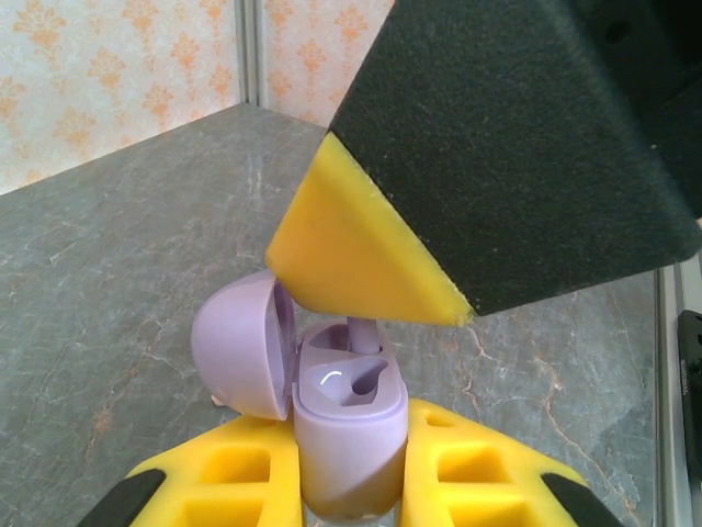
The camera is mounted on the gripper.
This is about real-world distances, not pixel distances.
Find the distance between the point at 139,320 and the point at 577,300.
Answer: 0.435 m
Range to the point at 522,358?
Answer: 0.386 m
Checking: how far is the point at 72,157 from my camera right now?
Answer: 0.591 m
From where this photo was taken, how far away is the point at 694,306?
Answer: 0.465 m
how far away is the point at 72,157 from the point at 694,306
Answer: 0.791 m
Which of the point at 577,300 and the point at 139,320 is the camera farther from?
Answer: The point at 577,300
